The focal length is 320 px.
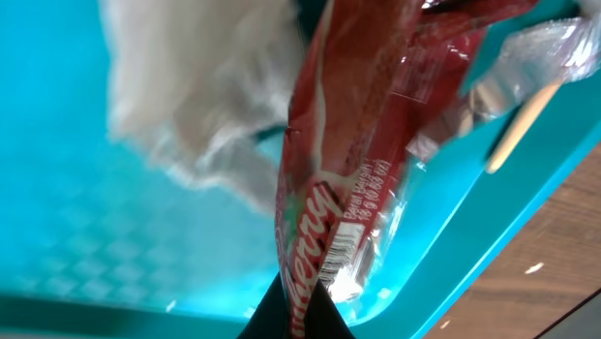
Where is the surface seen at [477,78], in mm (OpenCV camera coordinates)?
(53, -27, 93)

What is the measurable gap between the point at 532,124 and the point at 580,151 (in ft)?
0.048

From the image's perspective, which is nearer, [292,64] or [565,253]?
[292,64]

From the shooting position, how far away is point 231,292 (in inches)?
6.46

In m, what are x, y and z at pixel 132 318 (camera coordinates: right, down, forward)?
(-0.091, 0.081, 0.168)

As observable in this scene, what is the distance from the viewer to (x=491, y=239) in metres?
0.121

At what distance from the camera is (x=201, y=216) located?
5.19 inches

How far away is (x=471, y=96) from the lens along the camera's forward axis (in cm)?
9.5

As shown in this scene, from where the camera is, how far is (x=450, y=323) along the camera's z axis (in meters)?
0.186

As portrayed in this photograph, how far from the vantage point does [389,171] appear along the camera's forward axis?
94 millimetres

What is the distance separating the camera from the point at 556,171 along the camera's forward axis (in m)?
0.099

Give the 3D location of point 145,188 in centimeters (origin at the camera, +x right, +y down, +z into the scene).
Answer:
(-6.1, 0.7, 12.3)

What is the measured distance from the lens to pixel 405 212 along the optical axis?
0.429 feet

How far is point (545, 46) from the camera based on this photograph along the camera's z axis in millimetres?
87

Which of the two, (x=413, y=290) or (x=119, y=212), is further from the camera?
(x=413, y=290)

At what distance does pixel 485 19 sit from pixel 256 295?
15.3cm

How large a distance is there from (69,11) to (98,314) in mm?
151

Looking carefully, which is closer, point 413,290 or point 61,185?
point 61,185

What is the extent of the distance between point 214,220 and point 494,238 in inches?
4.39

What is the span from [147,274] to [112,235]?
0.095ft

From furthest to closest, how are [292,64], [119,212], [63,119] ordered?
[119,212]
[63,119]
[292,64]

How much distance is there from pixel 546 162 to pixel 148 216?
14.9cm

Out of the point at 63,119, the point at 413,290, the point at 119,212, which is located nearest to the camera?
the point at 63,119
